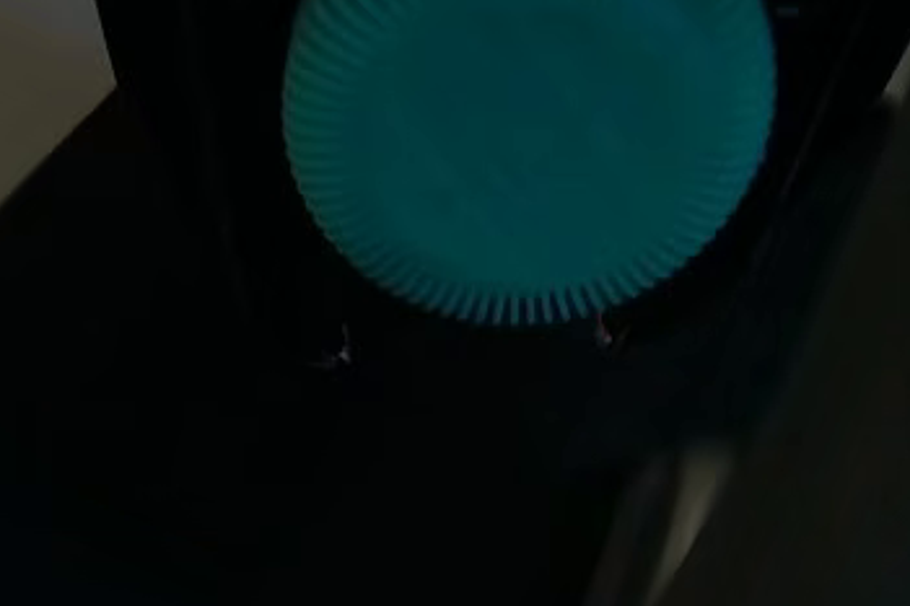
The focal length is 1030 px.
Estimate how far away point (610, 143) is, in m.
0.068
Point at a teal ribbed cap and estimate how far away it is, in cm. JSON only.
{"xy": [530, 68], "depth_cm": 6.5}
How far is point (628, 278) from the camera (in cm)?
7.6
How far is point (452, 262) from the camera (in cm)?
7.5
